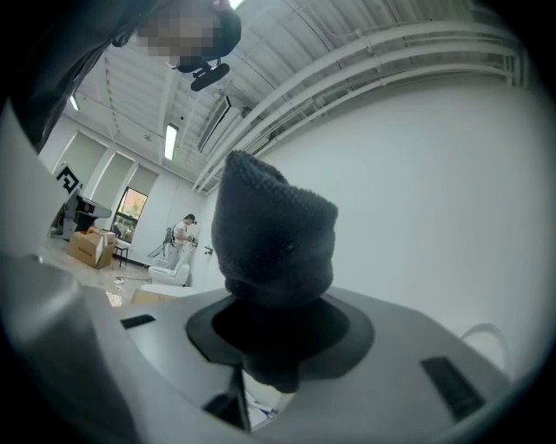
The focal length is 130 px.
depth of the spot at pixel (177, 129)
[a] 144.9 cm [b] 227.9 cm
a
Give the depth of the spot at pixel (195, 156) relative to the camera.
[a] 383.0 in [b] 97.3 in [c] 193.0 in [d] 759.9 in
b
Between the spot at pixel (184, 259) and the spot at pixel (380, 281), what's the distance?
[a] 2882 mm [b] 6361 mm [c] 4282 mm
a
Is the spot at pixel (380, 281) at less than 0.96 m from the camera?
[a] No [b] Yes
b
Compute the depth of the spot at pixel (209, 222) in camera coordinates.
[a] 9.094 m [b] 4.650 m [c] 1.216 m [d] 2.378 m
d
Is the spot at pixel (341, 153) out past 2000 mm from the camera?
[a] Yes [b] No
b
